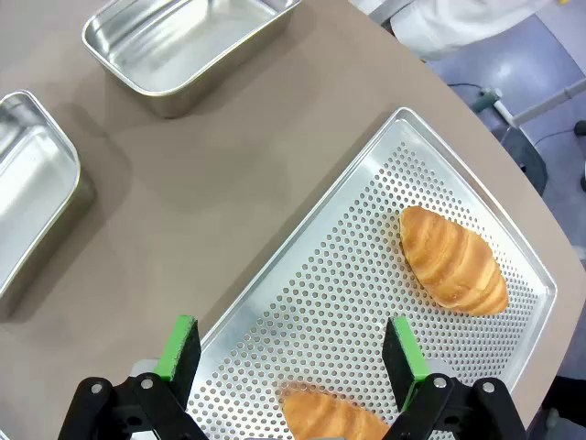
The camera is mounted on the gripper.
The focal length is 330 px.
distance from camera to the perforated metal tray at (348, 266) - 27.7 cm
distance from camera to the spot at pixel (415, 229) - 26.7 cm
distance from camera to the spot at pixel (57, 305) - 22.2 cm
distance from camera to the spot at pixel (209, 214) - 26.0 cm
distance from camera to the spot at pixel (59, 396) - 20.9 cm
